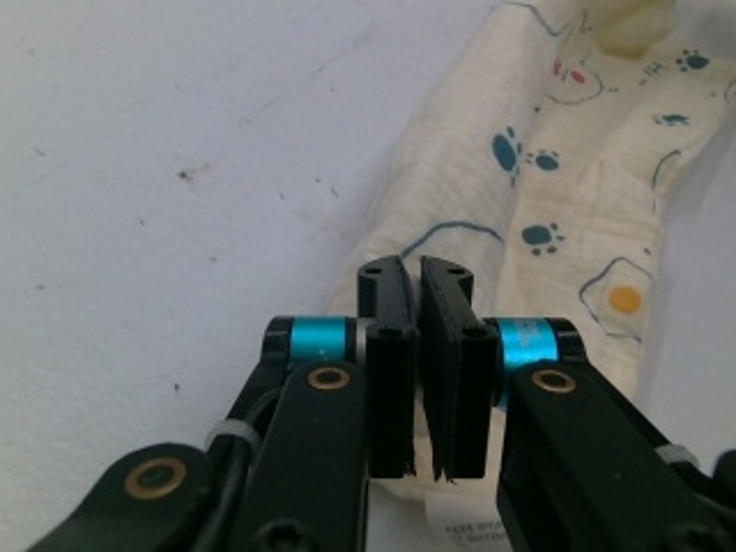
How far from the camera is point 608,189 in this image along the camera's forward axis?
202mm

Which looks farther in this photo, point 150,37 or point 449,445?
point 150,37

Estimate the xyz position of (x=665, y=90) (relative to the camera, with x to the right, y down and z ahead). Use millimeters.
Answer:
(152, -95, 255)

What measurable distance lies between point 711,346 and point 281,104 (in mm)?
199

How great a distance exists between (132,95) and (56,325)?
0.383 ft

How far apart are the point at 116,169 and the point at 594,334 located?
18.6 centimetres

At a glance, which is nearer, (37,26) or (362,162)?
(362,162)

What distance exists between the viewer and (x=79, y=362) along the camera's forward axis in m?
0.146

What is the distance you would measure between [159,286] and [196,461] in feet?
0.394

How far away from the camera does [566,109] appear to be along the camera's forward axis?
241 mm

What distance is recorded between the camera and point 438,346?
8.5 cm

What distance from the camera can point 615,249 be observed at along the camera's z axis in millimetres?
183

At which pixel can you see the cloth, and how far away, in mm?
(566, 173), 209 mm

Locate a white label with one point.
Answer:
(472, 530)

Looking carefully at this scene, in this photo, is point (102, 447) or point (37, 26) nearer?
point (102, 447)

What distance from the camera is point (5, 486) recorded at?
0.411ft

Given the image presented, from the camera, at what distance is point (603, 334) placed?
0.166 m

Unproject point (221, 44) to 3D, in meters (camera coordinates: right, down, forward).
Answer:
(-0.074, -0.117, 0.250)

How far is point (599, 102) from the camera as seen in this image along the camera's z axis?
0.247 meters
